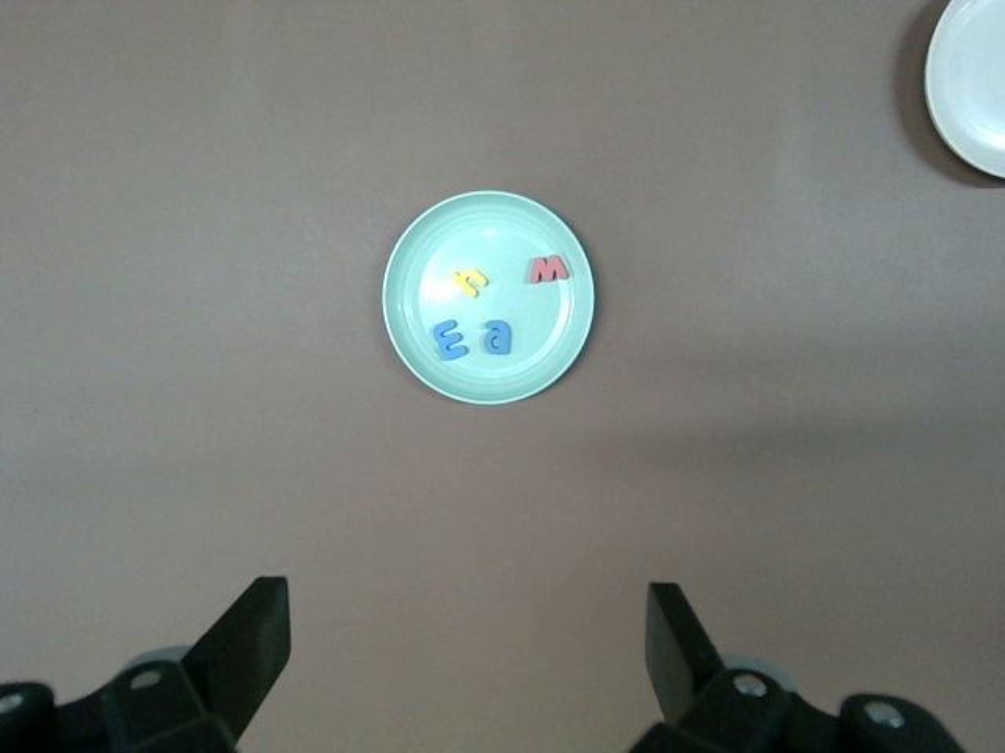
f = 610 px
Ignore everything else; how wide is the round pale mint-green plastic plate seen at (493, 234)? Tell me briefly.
About 19.8 cm.
